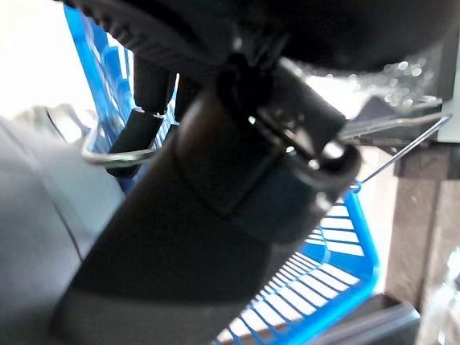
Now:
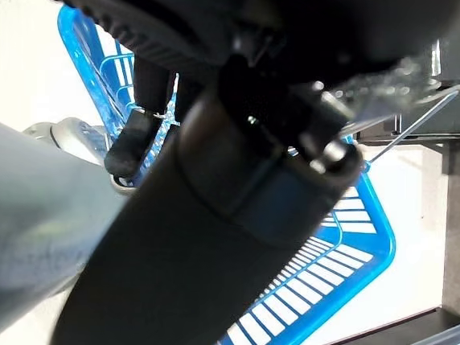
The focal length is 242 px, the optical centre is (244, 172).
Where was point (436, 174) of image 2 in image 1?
[388, 175]
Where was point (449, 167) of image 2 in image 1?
[399, 170]
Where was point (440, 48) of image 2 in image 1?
hidden
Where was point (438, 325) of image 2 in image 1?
[378, 307]
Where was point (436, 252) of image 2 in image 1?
[382, 245]
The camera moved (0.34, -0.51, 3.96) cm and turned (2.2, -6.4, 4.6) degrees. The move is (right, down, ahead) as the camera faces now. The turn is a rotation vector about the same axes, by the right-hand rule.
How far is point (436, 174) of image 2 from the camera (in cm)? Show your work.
In image 1: (388, 175)
Lens distortion: small
Without the rotation = (388, 175) rotated by (-2.2, 6.4, -4.6) degrees = (428, 171)
Disparity in x = 428 - 436 = -8 px, too small to triangulate
Estimated depth: about 72.5 cm
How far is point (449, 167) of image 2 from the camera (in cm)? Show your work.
In image 1: (399, 170)
Lens distortion: small
Without the rotation = (399, 170) rotated by (-2.2, 6.4, -4.6) degrees = (440, 165)
Disparity in x = 440 - 449 = -9 px, too small to triangulate
Estimated depth: about 73.3 cm
